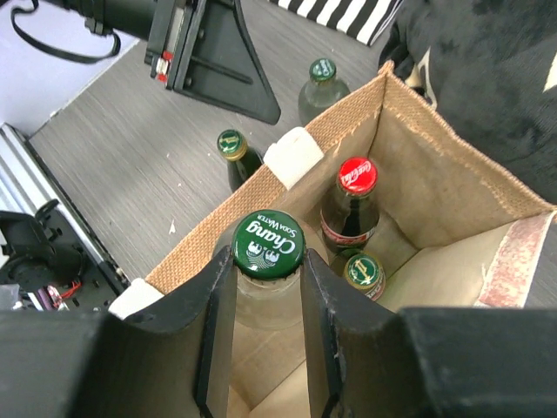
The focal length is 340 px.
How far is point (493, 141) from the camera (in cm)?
36.2
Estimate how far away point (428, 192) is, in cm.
31.9
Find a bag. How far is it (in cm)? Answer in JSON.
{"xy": [457, 241], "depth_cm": 30.6}
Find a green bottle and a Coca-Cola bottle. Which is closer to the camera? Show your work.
Green bottle: pixel (244, 160), depth ≈ 34.9 cm
Coca-Cola bottle: pixel (349, 206), depth ≈ 27.4 cm
Comparison: 27.4 < 34.9
Closer to the camera: Coca-Cola bottle
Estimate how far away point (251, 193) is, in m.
0.250
